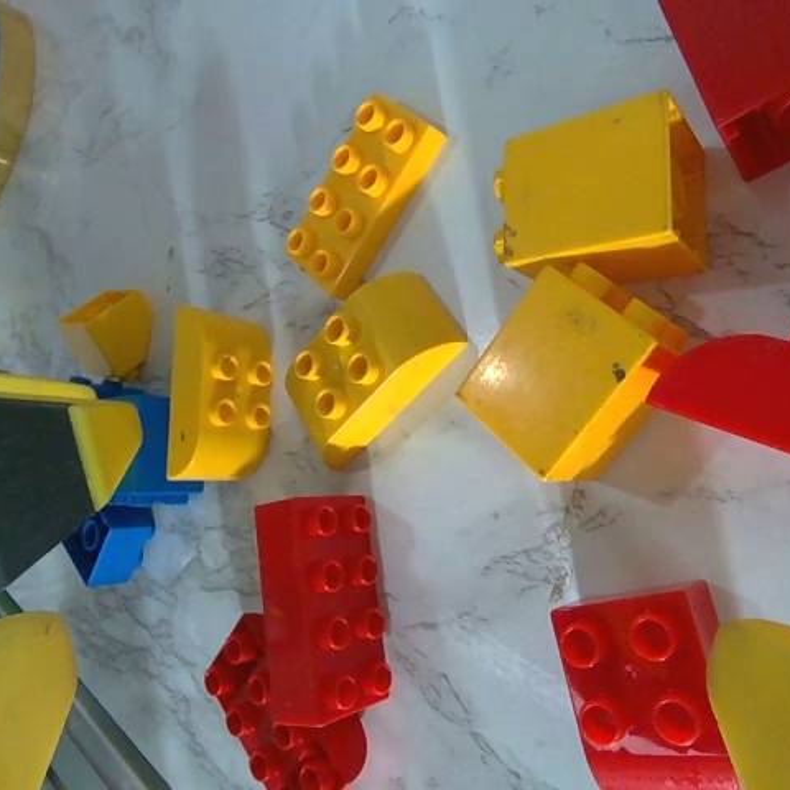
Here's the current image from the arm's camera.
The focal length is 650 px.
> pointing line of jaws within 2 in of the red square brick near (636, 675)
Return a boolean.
false
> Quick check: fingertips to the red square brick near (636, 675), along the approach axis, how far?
0.031 m
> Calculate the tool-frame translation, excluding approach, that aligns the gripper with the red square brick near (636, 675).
right by 0.052 m, down by 0.038 m
